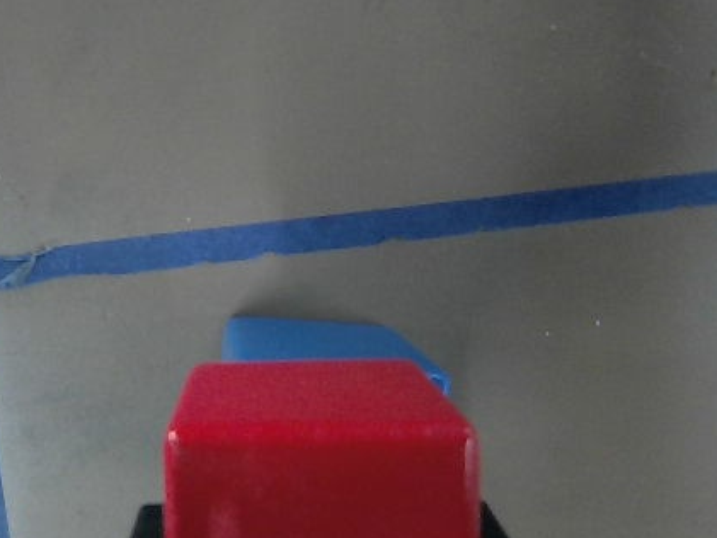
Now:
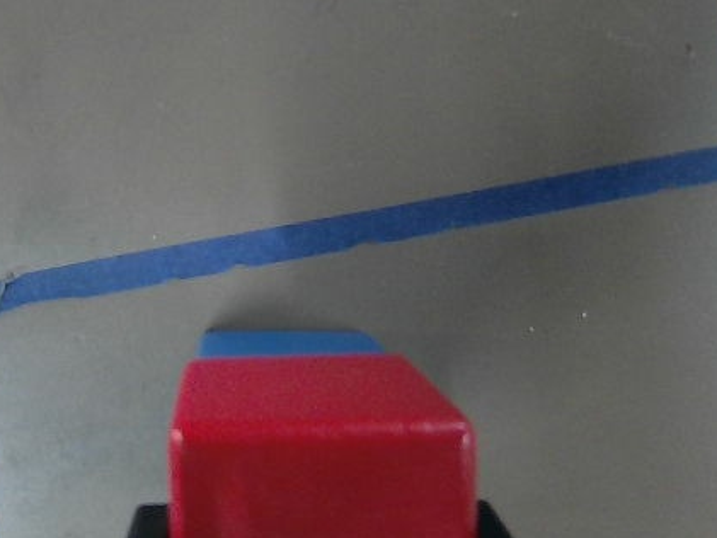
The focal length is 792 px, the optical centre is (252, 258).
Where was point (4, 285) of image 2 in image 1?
[34, 257]
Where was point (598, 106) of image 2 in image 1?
[625, 122]
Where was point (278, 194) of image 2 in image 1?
[313, 186]
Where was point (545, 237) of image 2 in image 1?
[566, 245]
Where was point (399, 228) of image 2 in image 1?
[428, 227]
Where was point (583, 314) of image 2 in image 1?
[596, 322]
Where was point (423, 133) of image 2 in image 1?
[457, 136]
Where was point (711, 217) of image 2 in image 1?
out of view
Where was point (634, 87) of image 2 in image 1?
[660, 107]
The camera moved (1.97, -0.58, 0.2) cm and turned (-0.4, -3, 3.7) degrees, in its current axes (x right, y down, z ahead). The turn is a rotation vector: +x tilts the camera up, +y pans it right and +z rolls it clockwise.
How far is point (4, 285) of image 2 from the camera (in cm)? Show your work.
Same point in image 1: (34, 257)
Lens distortion: small
Corrected for the turn = (34, 257) rotated by (0.4, 3, -3.7) degrees = (78, 264)
Disparity in x = 78 - 4 = 74 px
Pixels from centre = 78 - 252 = -174 px
Depth = (focal length · move right - pixels from centre · move ahead) / disparity = (792 · 1.97 - (-174) · 0.2) / 74 = (1560.24 - (-34.8)) / 74 = 1595.04 / 74 = 21.6 cm
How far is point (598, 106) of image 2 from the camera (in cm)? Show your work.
Same point in image 1: (625, 122)
Lens distortion: small
Corrected for the turn = (625, 122) rotated by (0.4, 3, -3.7) degrees = (667, 87)
Disparity in x = 667 - 598 = 69 px
Pixels from centre = 667 - 252 = 415 px
Depth = (focal length · move right - pixels from centre · move ahead) / disparity = (792 · 1.97 - 415 · 0.2) / 69 = (1560.24 - 83) / 69 = 1477.24 / 69 = 21.4 cm
